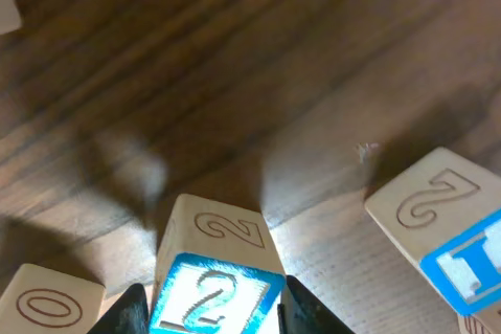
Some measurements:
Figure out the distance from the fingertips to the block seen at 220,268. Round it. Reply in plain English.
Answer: The separation between the fingertips and the block seen at 220,268 measures 0.02 meters.
